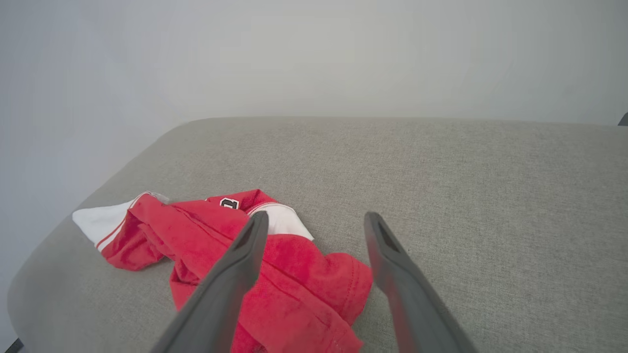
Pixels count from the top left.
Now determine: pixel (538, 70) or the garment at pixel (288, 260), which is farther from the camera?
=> Pixel (538, 70) is further away.
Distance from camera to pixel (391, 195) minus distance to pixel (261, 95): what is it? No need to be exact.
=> -42 cm.
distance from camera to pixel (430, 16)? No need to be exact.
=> About 41 cm from the camera.
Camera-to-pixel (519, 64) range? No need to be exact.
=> 41 cm, roughly.
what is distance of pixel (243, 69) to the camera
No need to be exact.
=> I'd say 64 cm.
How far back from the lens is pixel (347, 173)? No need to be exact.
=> About 30 cm.
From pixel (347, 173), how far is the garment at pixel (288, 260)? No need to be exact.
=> Roughly 15 cm.
